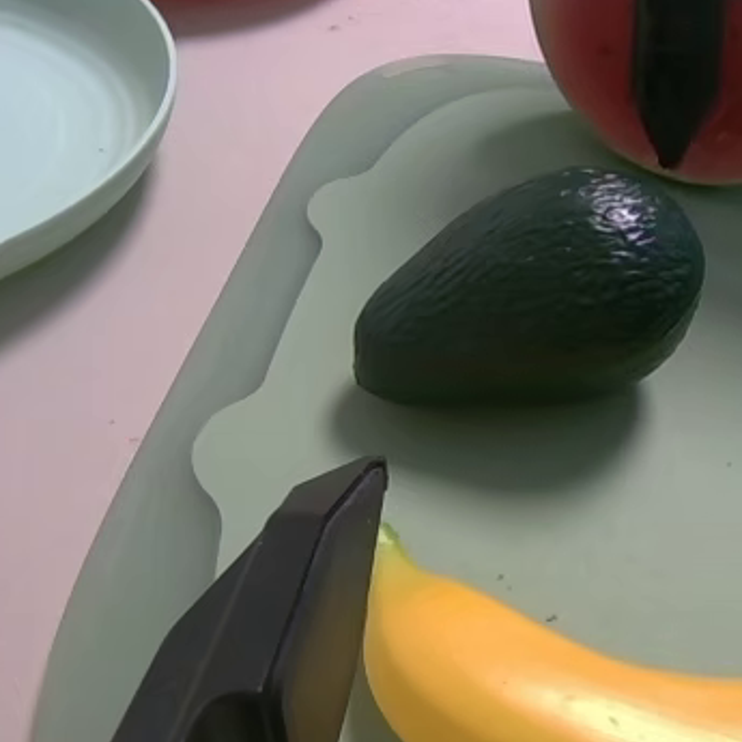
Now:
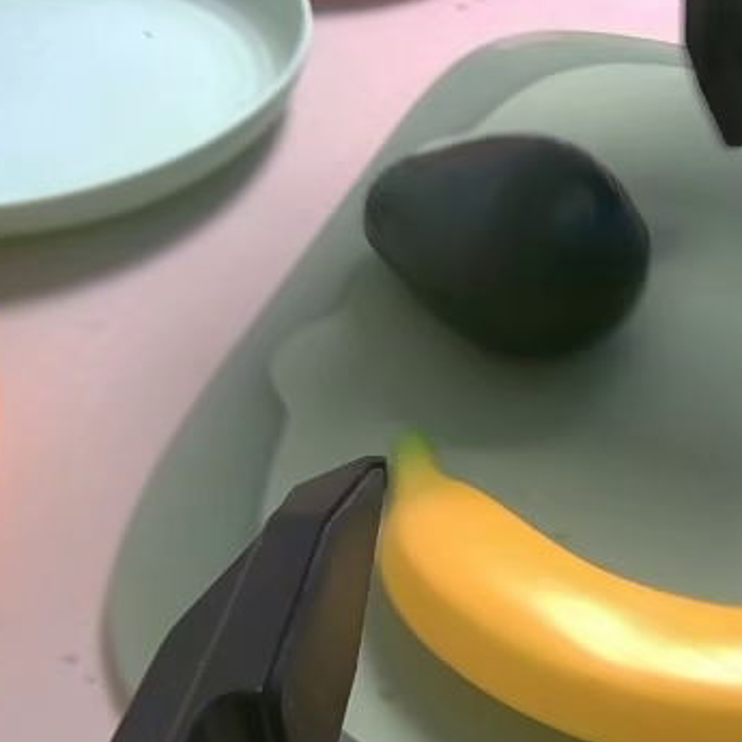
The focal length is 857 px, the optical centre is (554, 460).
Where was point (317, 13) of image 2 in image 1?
[177, 42]
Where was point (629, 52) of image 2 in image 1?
[522, 76]
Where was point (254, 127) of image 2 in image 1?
[132, 176]
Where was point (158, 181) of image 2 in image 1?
[25, 249]
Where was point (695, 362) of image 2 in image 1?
[643, 411]
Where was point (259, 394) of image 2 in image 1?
[178, 489]
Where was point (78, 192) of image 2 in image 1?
out of view
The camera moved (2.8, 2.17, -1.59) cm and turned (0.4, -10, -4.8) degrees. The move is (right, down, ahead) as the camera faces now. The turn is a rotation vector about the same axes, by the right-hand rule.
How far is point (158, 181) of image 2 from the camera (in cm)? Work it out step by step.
In image 1: (25, 249)
Lens distortion: small
Corrected for the turn = (25, 249) rotated by (-0.4, 10, 4.8) degrees = (231, 239)
Parallax in x = 231 - 158 = 73 px
Pixels from centre = 231 - 554 = -323 px
Depth = (focal length * move right - pixels from centre * move ahead) / parallax = (857 * 2.8 - (-323) * (-1.59)) / 73 = (2399.6 - 513.57) / 73 = 1886.03 / 73 = 25.8 cm
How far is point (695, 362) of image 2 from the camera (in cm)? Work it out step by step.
In image 1: (643, 411)
Lens distortion: small
Corrected for the turn = (643, 411) rotated by (-0.4, 10, 4.8) degrees = (802, 430)
Parallax in x = 802 - 695 = 107 px
Pixels from centre = 802 - 554 = 248 px
Depth = (focal length * move right - pixels from centre * move ahead) / parallax = (857 * 2.8 - 248 * (-1.59)) / 107 = (2399.6 - (-394.32)) / 107 = 2793.92 / 107 = 26.1 cm
